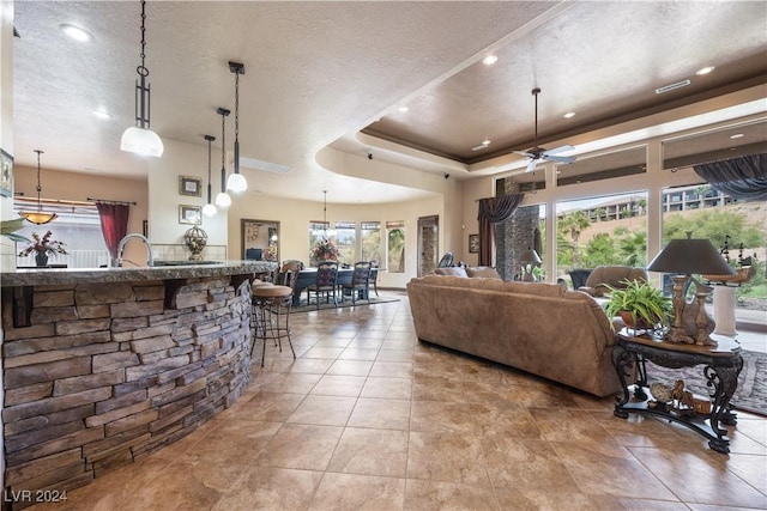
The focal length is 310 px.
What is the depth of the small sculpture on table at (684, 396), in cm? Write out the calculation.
Edge pixels: (681, 379), (681, 415)
Physical size: about 25.0 cm
Size in the image = 415 - 379 = 36 px
Depth = focal length * physical size / size in the image = 310 * 25.0 / 36 = 215.3 cm
